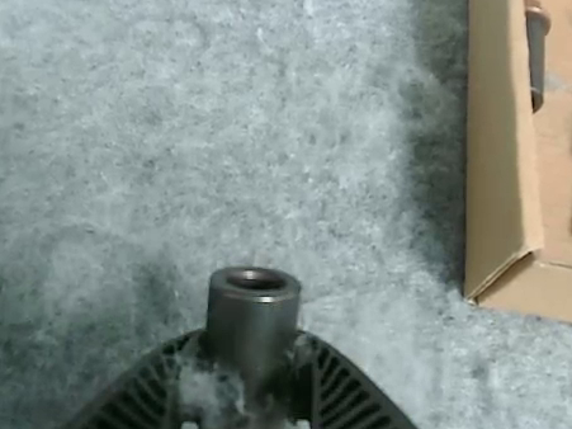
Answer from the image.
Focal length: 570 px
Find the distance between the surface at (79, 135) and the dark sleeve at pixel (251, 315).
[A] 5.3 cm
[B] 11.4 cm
[B] 11.4 cm

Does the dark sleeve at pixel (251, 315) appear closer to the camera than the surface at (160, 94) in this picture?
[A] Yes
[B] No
[A] Yes

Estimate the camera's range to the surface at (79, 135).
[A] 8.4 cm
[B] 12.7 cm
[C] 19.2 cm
[C] 19.2 cm

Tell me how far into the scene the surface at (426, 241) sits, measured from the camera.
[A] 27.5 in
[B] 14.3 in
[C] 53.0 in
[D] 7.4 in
[D] 7.4 in

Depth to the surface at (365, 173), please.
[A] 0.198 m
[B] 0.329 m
[A] 0.198 m

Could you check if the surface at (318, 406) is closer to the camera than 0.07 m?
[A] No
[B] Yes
[A] No

